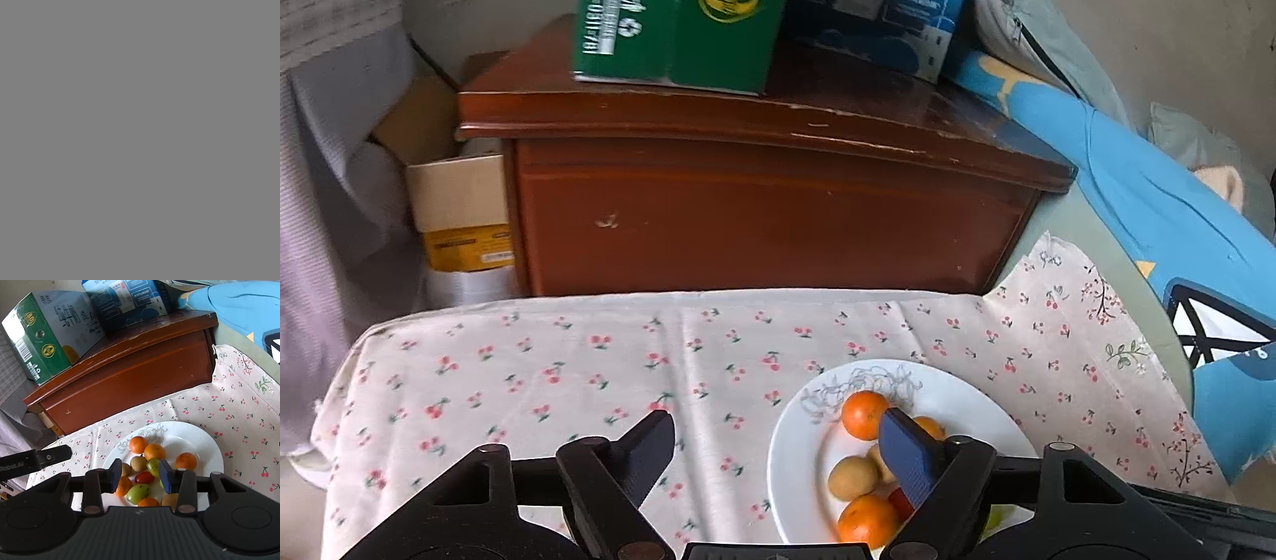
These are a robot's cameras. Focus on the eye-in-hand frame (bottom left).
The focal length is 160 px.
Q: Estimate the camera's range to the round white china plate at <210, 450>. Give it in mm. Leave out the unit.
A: 225
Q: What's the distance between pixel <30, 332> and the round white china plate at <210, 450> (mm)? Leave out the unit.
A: 403
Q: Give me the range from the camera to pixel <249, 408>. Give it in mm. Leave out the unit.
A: 244
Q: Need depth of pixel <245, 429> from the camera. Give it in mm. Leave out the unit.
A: 234
